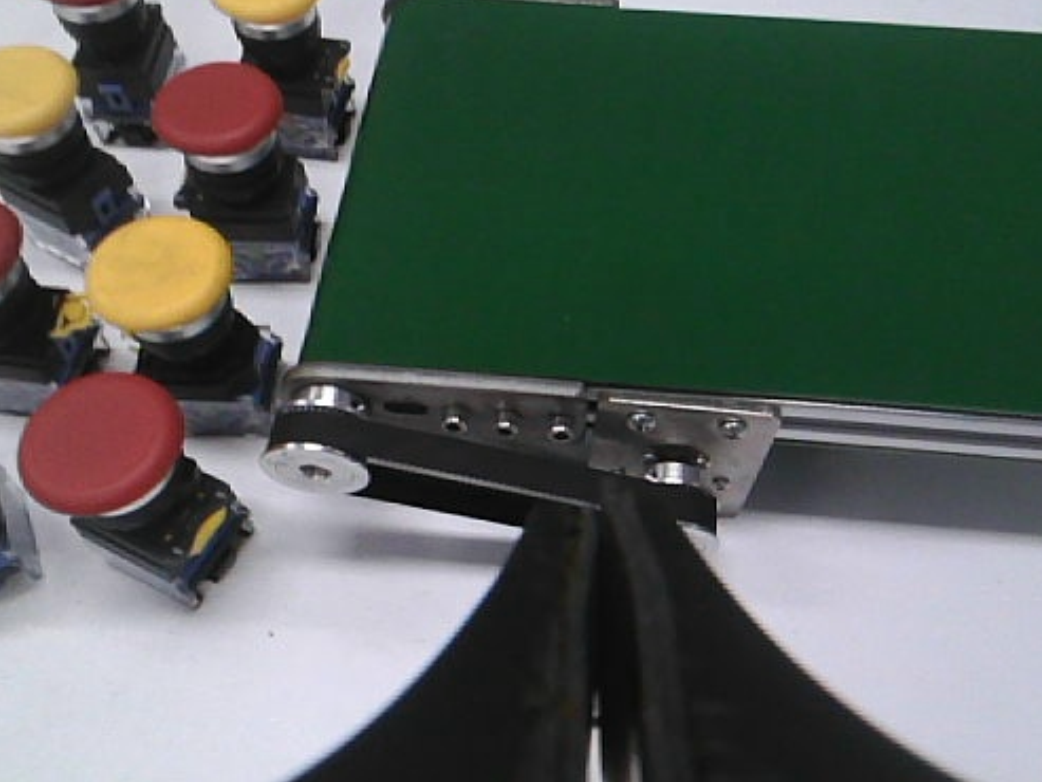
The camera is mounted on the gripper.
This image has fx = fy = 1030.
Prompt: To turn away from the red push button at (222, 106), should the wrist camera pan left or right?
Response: right

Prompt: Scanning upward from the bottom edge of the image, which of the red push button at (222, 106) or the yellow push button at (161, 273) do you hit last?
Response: the red push button

